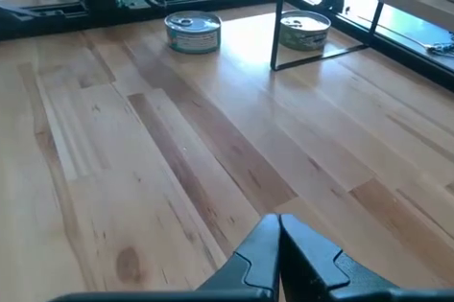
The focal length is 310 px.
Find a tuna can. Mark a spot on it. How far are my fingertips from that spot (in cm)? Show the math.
Where the fingertips would meet: at (282, 226), depth ≈ 10.9 cm
Tuna can: at (192, 25), depth ≈ 46.8 cm
Forward = object depth - fingertip depth = 46.8 - 10.9 = 35.9 cm
Right of the fingertips ≈ -10.1 cm
Down from the fingertips ≈ -24.2 cm
Straight-line distance = √(forward² + right² + down²) = √(35.9² + (-10.1)² + (-24.2)²) = 44.5 cm
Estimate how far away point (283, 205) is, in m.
0.278
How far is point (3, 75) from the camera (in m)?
0.393
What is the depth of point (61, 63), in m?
0.423
